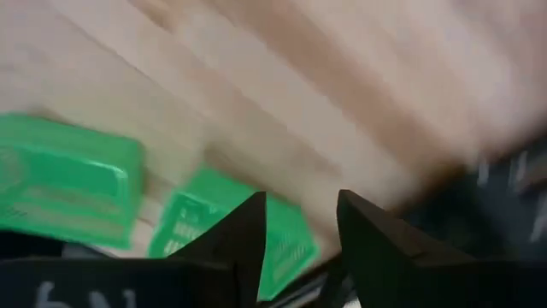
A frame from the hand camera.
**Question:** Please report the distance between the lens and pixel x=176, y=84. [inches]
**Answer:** 10.0 inches.

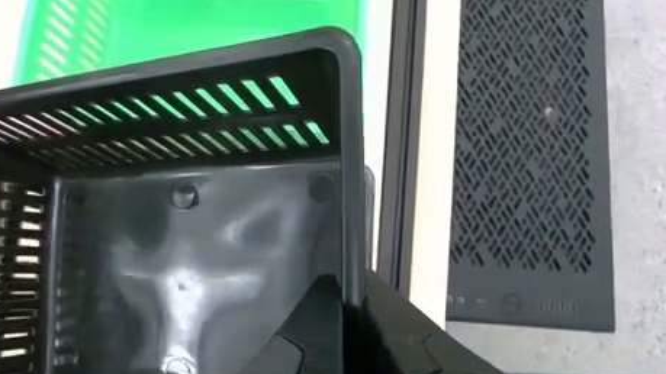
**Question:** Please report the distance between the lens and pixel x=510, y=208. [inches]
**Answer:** 23.8 inches.

